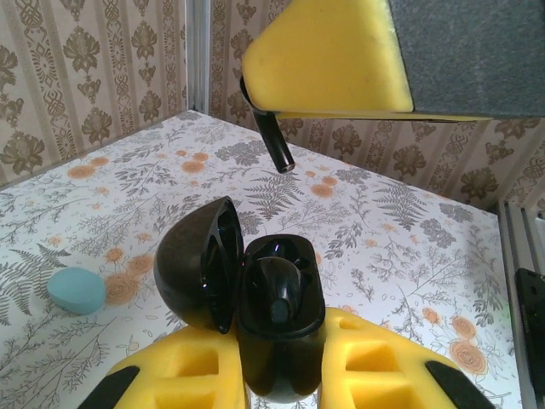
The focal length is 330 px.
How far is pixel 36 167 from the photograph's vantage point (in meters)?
0.558

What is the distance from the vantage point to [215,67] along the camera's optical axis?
0.810 m

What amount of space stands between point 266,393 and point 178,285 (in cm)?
3.2

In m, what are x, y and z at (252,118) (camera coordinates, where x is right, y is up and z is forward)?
(-0.058, 0.217, 0.835)

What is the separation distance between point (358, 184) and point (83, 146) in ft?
1.741

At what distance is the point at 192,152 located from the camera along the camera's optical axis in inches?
25.61

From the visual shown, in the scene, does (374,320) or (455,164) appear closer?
(374,320)

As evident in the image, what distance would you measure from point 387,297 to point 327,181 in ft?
0.887

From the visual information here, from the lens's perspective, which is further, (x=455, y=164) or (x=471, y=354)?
(x=455, y=164)

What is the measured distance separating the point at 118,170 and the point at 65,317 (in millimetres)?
289

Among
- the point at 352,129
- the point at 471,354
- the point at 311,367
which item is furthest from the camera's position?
the point at 352,129

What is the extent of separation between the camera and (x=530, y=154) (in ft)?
1.949

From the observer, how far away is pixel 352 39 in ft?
0.217

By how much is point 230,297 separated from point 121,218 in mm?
446

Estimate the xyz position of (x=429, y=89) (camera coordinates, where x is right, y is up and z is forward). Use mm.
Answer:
(31, 24, 67)

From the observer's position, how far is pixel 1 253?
0.393m

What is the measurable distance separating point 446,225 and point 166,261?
1.929ft

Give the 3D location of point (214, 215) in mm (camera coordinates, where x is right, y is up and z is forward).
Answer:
(-15, -3, 83)

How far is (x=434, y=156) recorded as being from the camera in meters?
0.672

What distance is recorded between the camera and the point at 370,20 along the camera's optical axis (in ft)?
0.208

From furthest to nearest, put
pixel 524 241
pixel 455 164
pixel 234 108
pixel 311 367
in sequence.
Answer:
pixel 234 108, pixel 455 164, pixel 524 241, pixel 311 367

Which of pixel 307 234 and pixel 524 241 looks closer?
pixel 307 234

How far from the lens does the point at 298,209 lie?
1.790ft
